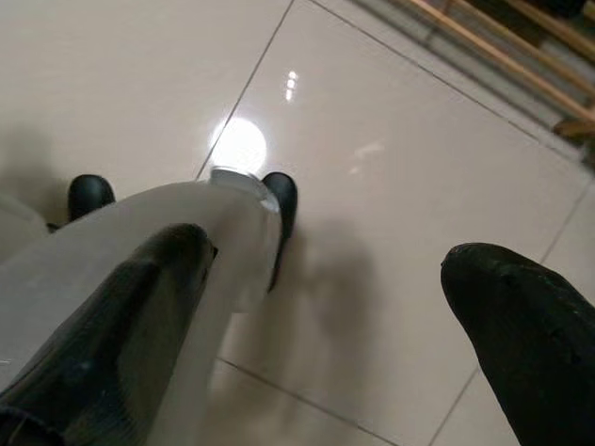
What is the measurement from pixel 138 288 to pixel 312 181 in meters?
0.529

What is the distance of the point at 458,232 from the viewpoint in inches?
24.00

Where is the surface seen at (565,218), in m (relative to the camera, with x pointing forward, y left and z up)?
(0.616, -0.436, 0.007)

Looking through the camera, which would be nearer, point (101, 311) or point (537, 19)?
point (101, 311)

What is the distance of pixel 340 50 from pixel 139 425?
1.952 ft

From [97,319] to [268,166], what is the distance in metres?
0.536

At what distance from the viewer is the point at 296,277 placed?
59.8cm

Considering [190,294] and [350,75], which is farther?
[350,75]

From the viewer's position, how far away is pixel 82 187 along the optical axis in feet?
1.844

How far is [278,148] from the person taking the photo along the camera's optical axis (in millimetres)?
587

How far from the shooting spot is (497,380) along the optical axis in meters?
0.080

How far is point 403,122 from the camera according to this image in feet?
1.928

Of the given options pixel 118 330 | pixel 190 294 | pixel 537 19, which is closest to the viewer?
pixel 118 330

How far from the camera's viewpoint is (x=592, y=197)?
2.010 ft

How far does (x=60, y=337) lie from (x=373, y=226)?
22.07 inches

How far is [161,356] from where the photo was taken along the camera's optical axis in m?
0.076

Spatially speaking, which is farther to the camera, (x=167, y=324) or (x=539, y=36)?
(x=539, y=36)

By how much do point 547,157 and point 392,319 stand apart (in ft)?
1.173

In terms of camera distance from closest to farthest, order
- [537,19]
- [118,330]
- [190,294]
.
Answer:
1. [118,330]
2. [190,294]
3. [537,19]

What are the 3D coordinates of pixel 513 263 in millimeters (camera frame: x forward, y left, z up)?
(77, -44, -8)

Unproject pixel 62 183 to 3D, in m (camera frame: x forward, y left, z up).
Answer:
(0.570, 0.355, 0.059)

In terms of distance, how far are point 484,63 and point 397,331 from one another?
43.8cm

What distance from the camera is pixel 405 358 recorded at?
2.029ft
